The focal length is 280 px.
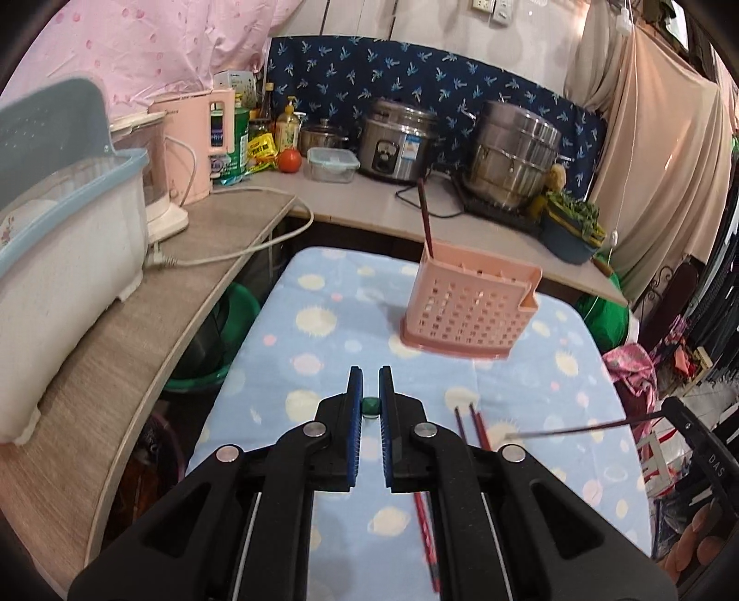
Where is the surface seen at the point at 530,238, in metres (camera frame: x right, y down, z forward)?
(0.508, -0.197, 0.789)

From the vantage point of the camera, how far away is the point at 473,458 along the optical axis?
0.06 m

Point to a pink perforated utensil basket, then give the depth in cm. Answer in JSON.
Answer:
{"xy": [469, 305], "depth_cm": 35.4}

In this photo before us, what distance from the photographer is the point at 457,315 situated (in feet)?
1.21

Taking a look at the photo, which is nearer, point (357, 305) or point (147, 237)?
point (147, 237)

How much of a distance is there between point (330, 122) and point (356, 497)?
1.21m

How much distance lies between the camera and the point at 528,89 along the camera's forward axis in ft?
2.48

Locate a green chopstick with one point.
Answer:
[371, 406]

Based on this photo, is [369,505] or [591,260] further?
[591,260]

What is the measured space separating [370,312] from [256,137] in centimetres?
73.5

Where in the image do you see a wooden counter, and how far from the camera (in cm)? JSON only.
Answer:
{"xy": [153, 333], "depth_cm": 26.0}

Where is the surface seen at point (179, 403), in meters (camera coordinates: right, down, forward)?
(-0.378, 0.205, 0.442)

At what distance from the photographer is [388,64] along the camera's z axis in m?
0.79

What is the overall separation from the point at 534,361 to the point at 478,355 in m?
0.12

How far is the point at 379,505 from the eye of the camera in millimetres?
238

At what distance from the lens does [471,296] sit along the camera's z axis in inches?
13.54

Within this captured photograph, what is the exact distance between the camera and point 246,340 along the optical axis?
375 mm

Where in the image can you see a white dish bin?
(60, 259)

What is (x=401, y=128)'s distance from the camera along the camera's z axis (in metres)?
0.72

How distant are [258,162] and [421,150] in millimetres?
504

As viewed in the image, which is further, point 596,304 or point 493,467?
point 596,304
